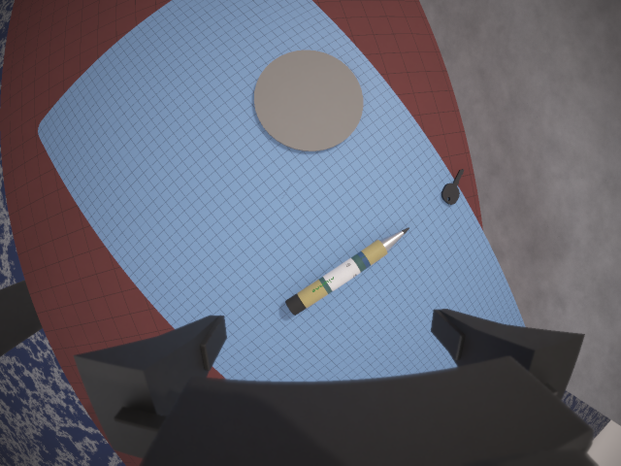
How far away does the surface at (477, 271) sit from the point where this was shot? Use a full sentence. The surface at (477, 271) lies at roughly 11.8 inches from the camera.
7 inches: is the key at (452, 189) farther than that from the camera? yes
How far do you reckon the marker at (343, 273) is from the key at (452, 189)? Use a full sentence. Measured in 3D, the distance from the marker at (343, 273) to the key at (452, 189) is 5.7 inches.
